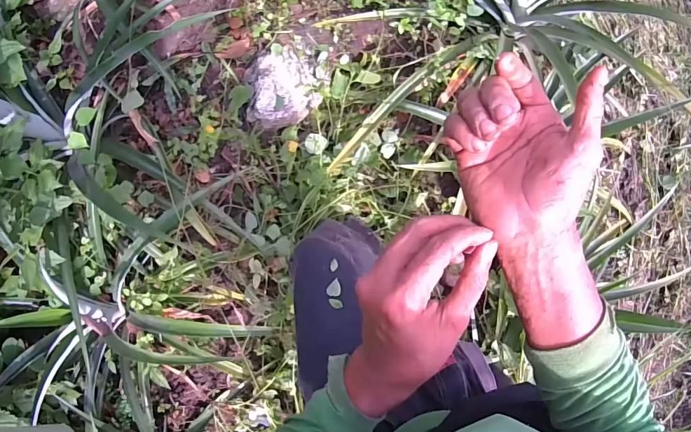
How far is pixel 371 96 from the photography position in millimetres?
1077

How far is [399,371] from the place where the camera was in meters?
0.289

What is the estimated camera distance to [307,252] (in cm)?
72.1

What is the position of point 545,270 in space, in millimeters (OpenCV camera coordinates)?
(141, 36, 278)

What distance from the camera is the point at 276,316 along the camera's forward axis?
0.911 metres

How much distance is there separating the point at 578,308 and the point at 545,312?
26 millimetres

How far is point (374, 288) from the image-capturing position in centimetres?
27.4

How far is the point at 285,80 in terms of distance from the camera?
0.979 meters

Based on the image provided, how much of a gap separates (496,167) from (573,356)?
0.158m

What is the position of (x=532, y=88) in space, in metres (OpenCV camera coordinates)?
(0.136, -0.100, 0.291)

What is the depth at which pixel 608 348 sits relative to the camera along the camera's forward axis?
27.9cm

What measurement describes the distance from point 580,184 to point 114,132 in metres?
1.122

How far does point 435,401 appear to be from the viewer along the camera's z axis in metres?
0.593

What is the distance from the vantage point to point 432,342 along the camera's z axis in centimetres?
27.5

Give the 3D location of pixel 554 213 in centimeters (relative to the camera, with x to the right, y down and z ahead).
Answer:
(13.7, -0.5, 26.0)
